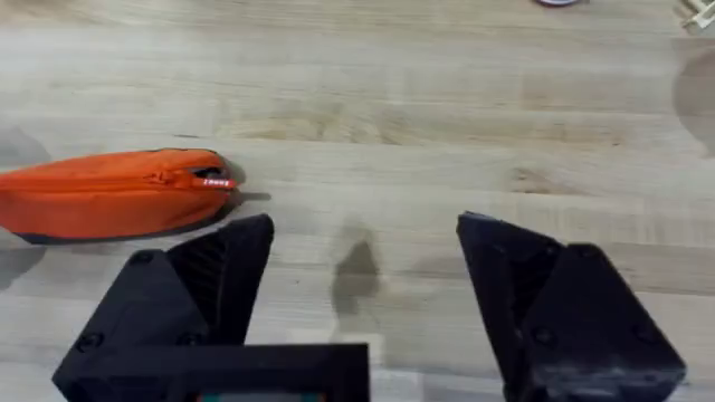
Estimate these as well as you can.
depth to point x=37, y=329	41.4 centimeters.
depth at point x=406, y=303	39.8 centimeters.
depth reading for point x=303, y=239	41.7 centimeters.
point x=648, y=198 distance to camera	40.6 centimeters.
point x=558, y=38 camera depth	45.0 centimeters.
depth at point x=385, y=30	46.4 centimeters.
point x=601, y=38 range from camera	44.7 centimeters.
